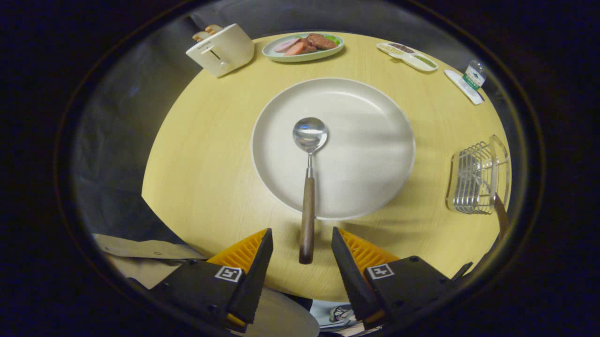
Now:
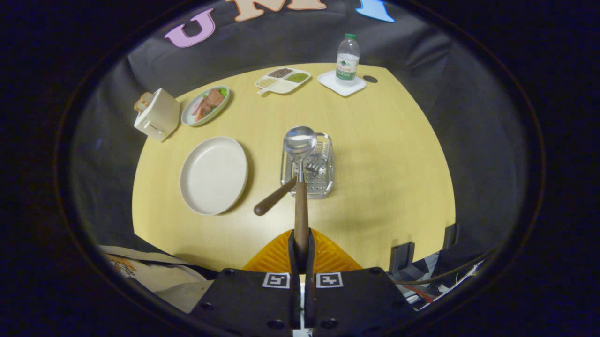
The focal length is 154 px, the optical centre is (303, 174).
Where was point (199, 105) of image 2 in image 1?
[294, 43]
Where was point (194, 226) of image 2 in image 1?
[256, 220]
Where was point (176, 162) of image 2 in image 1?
[242, 103]
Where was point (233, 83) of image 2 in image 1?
[339, 36]
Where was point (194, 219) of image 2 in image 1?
[260, 208]
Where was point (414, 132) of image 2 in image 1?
out of view
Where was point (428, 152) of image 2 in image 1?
out of view
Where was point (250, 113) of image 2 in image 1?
[384, 73]
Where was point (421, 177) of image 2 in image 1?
out of view
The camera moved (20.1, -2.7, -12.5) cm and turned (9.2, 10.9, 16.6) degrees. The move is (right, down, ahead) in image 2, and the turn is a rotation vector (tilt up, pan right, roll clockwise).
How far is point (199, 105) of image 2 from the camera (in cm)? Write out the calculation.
In image 1: (294, 43)
Lens distortion: too large to triangulate
Depth by eye ≈ 40.4 cm
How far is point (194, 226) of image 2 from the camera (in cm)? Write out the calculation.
In image 1: (256, 220)
Lens distortion: too large to triangulate
Depth by eye ≈ 29.5 cm
